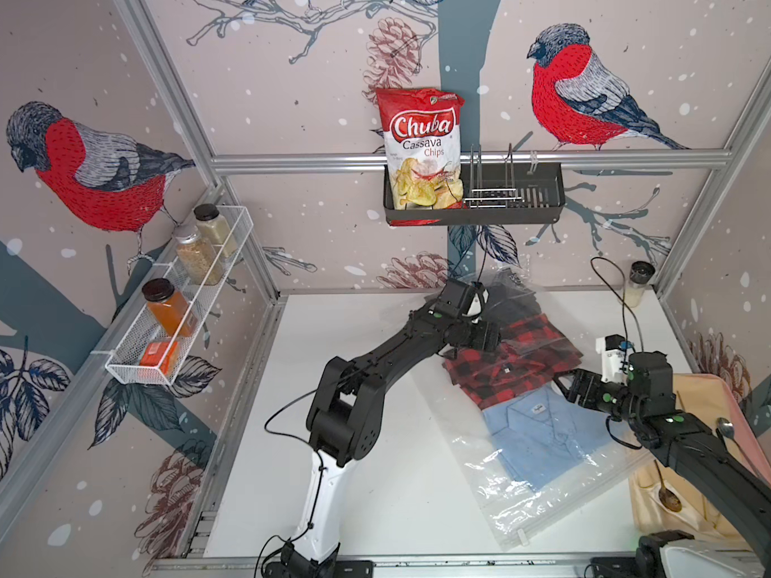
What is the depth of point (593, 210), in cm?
111.4
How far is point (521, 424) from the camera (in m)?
0.94
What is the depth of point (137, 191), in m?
0.77
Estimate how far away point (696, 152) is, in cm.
95.3
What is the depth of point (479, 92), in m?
0.88
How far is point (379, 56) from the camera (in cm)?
82.2
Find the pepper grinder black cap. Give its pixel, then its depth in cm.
(641, 273), 111.6 cm
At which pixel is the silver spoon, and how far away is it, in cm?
(726, 427), 93.1 cm
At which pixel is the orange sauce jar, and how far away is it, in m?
(166, 303), 0.672 m
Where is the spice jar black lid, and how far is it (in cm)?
(205, 212), 81.7 cm
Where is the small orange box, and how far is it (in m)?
(155, 354), 0.684 m
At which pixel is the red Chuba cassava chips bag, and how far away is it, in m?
(421, 128), 0.831 m
